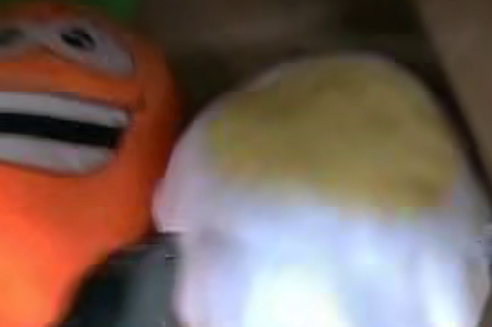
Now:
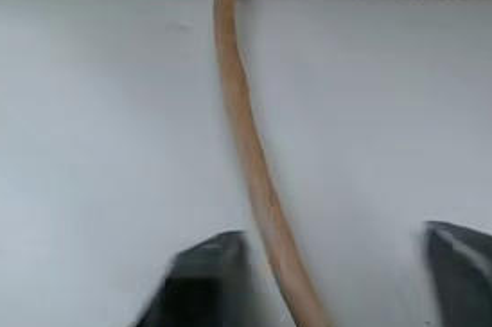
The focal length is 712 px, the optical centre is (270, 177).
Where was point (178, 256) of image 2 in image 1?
out of view
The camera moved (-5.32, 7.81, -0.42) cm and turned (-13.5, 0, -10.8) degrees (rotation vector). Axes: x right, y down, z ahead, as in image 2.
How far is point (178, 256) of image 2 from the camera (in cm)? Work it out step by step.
In image 1: out of view, so can't triangulate
Depth: about 8.2 cm
